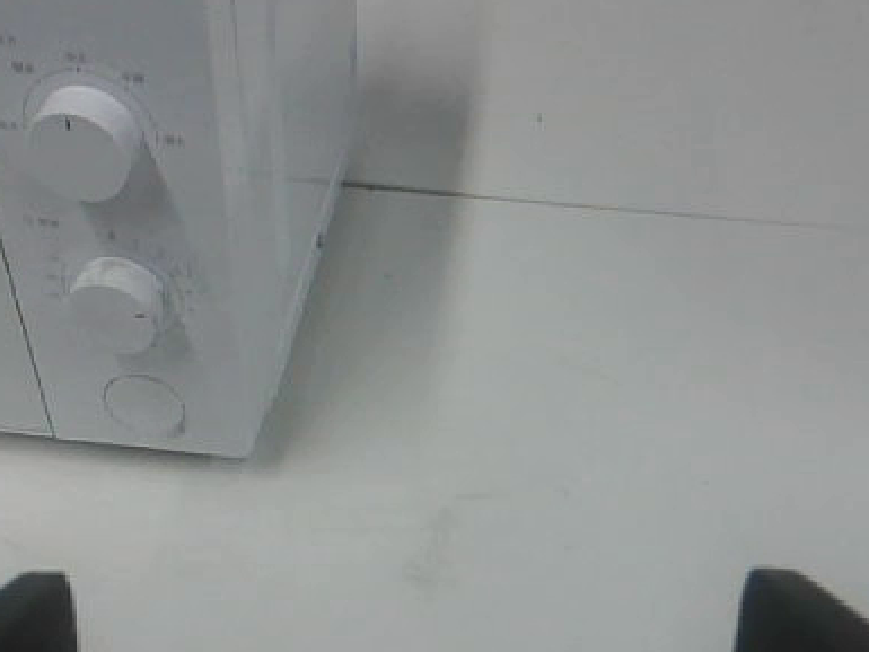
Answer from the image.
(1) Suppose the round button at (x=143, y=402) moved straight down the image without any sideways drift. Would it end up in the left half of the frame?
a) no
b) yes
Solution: b) yes
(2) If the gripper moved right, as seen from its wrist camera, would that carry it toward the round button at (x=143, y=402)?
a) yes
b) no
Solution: b) no
